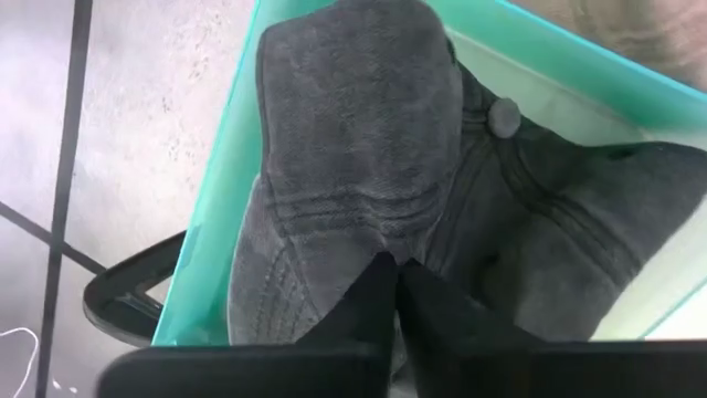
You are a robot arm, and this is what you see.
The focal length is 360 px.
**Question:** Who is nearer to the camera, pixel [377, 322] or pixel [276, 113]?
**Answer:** Pixel [377, 322]

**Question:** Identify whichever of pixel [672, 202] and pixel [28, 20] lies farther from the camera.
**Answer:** Pixel [28, 20]

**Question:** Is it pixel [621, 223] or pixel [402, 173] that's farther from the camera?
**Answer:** Pixel [621, 223]

